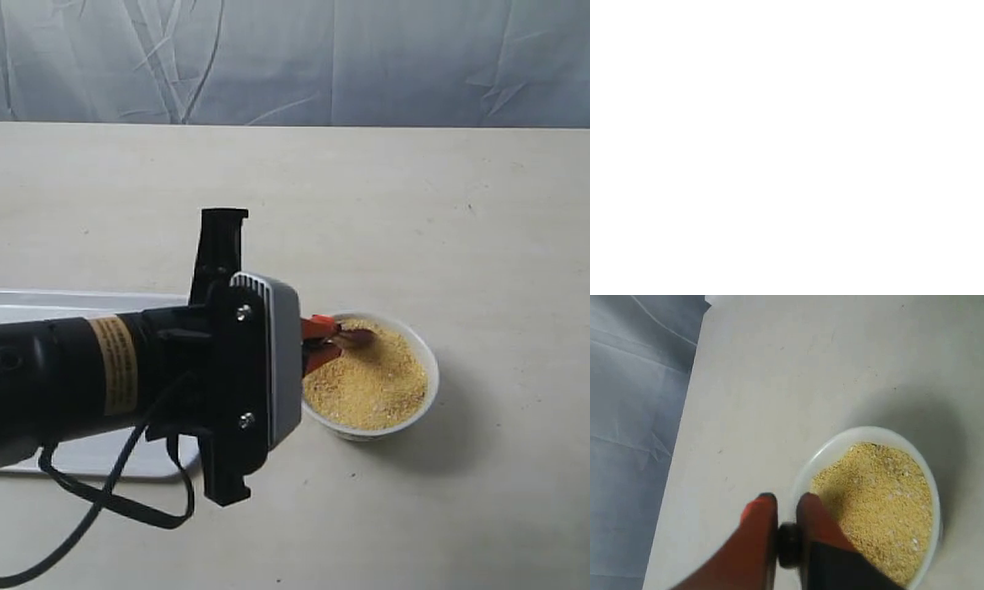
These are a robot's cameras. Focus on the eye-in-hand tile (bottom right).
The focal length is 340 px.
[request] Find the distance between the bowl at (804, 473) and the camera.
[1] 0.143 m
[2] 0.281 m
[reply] 2
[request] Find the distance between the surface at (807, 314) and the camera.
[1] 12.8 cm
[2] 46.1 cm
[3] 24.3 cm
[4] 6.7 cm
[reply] 2
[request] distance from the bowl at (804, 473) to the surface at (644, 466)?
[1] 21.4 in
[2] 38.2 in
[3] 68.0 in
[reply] 1
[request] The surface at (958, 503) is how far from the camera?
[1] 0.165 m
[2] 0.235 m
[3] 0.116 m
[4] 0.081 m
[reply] 2
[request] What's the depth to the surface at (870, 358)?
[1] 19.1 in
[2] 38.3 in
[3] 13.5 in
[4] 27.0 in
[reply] 3
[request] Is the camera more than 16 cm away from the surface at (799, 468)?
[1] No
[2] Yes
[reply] 2
